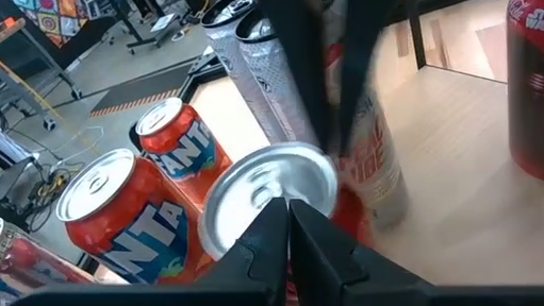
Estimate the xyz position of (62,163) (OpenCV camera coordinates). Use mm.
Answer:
(-1786, 86, 2839)

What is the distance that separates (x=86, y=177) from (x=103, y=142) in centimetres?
287.4

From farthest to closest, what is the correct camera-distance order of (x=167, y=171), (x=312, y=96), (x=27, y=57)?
(x=27, y=57), (x=167, y=171), (x=312, y=96)

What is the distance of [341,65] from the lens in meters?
0.109

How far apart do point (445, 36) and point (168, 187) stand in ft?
1.300

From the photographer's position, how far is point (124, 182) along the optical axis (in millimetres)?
186

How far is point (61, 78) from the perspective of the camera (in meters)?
4.047

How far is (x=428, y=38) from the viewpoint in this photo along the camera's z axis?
44.8cm

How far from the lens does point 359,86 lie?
0.111 m

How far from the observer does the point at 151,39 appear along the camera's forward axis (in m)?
4.067

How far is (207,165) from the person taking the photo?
0.353 m

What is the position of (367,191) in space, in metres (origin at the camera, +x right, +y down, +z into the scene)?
(0.059, 0.024, 0.216)

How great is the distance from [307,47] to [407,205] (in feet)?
0.556

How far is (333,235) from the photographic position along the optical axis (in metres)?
0.079

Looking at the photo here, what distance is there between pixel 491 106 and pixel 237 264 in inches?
11.04

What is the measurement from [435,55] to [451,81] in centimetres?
12.3

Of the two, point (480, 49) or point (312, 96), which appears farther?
point (480, 49)

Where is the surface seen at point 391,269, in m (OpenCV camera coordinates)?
(0.022, 0.021, 0.064)

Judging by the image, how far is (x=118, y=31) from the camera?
497.5 centimetres

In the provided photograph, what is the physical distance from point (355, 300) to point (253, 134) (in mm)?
412

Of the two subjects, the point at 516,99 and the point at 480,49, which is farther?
the point at 480,49

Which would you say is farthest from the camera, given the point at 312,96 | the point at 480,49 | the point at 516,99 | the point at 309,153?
the point at 480,49

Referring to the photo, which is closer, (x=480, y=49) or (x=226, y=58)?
(x=226, y=58)
